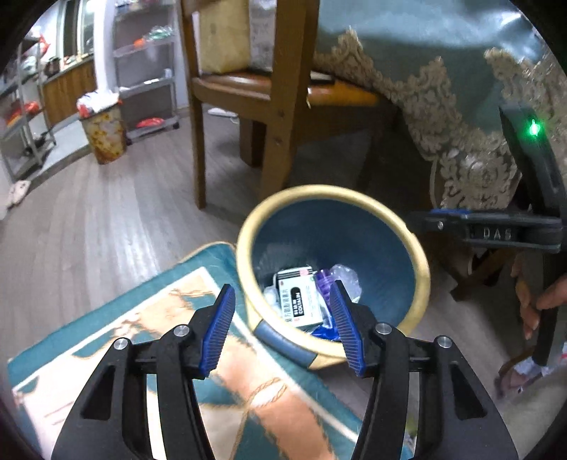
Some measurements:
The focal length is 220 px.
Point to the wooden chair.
(279, 92)
